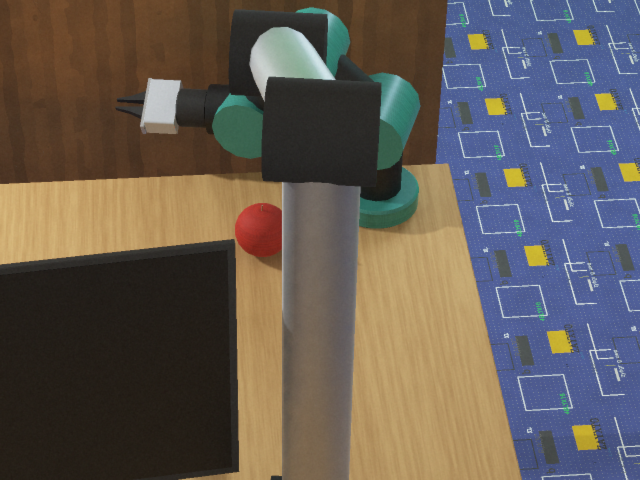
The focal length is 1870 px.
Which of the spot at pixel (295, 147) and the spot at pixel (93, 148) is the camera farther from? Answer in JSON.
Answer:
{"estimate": "spot at pixel (93, 148)"}
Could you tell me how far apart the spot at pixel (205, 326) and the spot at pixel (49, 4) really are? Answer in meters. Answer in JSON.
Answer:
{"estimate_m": 0.97}
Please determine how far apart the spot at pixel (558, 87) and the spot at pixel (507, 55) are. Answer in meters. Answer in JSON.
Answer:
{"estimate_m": 0.18}
